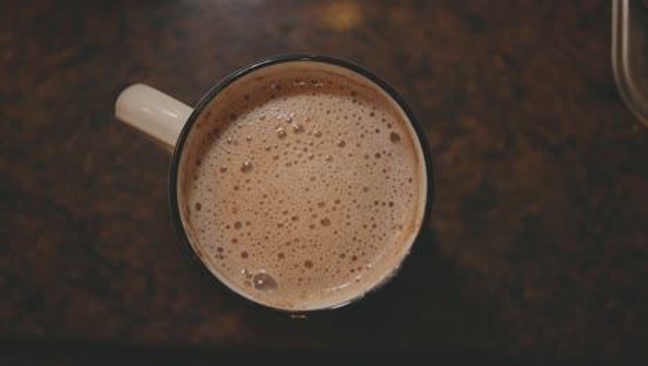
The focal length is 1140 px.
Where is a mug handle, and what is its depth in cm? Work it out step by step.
Pixel: (153, 112)
Opposite edges: (118, 97), (183, 126)
Size in the image = √((183 − 118)² + (126 − 97)²) = 71 px
Real size ≈ 2.3 cm
Distance from the camera = focal length × real size ÷ size in the image = 1140 × 2.3 ÷ 71 = 36.9 cm
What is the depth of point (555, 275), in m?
0.411
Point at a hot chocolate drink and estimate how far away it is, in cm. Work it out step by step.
Pixel: (302, 186)
Opposite edges: (213, 272), (391, 97)
Size in the image = √((391 − 213)² + (272 − 97)²) = 250 px
Real size ≈ 8.2 cm
Distance from the camera = focal length × real size ÷ size in the image = 1140 × 8.2 ÷ 250 = 37.4 cm
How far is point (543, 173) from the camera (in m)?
0.416
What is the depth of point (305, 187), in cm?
37.3
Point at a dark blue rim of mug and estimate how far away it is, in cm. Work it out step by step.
Pixel: (256, 68)
Opposite edges: (171, 165), (423, 129)
Size in the image = √((423 − 171)² + (165 − 129)²) = 255 px
Real size ≈ 8.0 cm
Distance from the camera = focal length × real size ÷ size in the image = 1140 × 8.0 ÷ 255 = 35.8 cm
